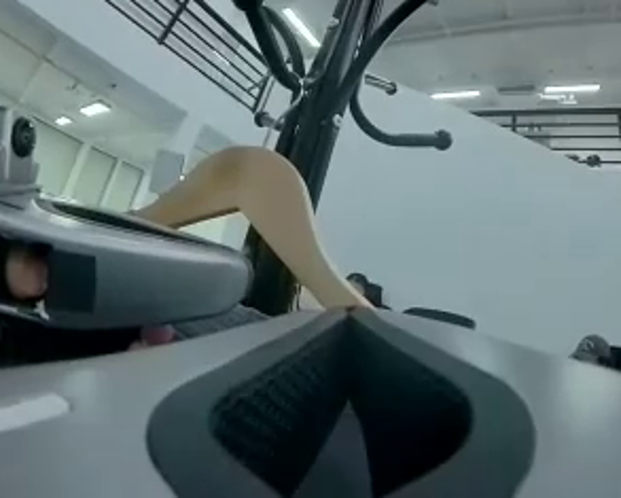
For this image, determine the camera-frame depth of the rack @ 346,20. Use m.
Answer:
roughly 0.26 metres
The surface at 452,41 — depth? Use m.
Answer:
roughly 4.62 metres
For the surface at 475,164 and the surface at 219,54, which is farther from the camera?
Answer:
the surface at 219,54
